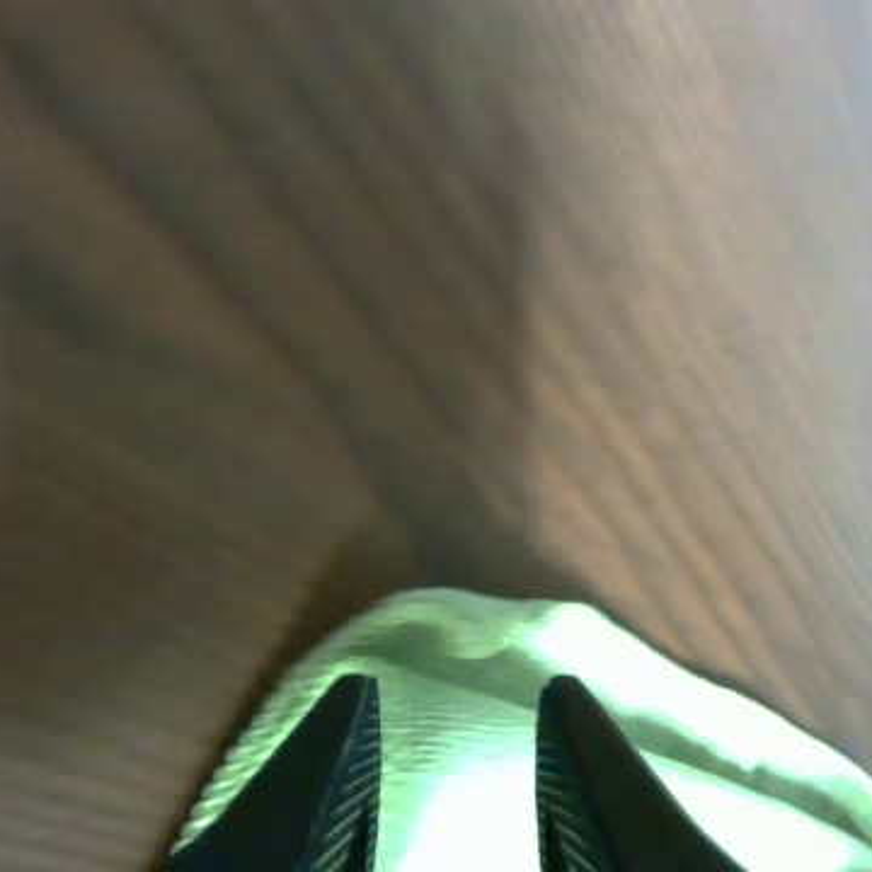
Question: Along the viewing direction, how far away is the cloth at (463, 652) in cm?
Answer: 15.1 centimeters

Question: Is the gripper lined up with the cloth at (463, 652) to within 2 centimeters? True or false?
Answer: False

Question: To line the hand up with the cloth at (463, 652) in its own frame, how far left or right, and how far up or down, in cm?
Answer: Right by 0.3 centimeters; down by 3.1 centimeters

